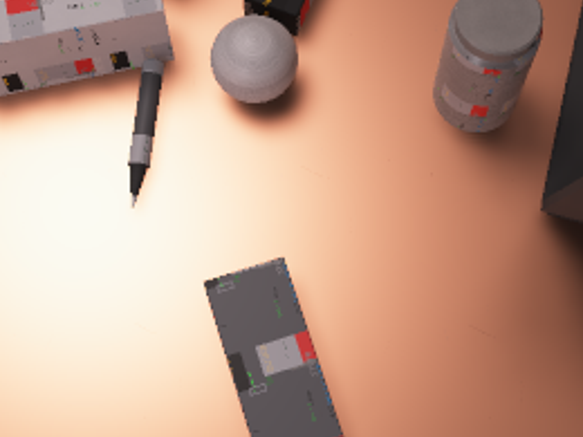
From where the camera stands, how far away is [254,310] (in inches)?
35.73

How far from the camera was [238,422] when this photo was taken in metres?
0.91

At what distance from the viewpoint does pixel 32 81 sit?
984mm

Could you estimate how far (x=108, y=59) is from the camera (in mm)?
977

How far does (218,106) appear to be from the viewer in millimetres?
991

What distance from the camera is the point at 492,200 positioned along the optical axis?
0.96 metres
